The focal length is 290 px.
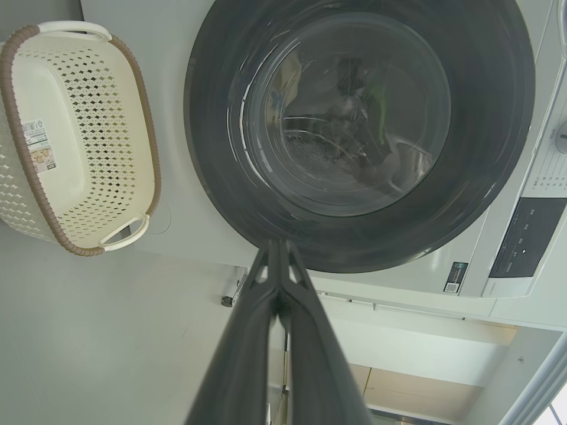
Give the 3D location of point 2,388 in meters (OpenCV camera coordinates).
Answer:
(-0.429, 0.271, 0.407)

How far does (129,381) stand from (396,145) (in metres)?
0.843

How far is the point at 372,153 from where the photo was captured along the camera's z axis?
0.466 meters

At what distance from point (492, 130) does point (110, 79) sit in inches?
22.00

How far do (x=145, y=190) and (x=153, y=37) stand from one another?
0.251 m

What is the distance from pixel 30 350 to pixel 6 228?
214mm

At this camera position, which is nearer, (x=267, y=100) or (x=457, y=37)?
(x=457, y=37)

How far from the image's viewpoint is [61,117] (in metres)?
0.450

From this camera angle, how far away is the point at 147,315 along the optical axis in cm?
78.9

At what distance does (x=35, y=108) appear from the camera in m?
0.412

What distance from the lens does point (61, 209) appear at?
469 millimetres

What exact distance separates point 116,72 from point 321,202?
388 mm

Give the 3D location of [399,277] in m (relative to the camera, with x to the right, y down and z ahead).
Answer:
(0.208, 0.118, 0.524)

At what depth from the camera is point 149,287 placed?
31.03 inches

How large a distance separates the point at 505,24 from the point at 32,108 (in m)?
0.651

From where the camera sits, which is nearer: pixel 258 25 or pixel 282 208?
pixel 258 25

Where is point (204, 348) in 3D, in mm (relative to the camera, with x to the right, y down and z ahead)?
(-342, 587, 1231)

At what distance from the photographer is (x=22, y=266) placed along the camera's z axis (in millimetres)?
428

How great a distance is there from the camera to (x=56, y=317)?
0.499m

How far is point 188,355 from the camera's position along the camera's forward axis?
1.080 m

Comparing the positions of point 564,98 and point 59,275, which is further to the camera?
point 59,275
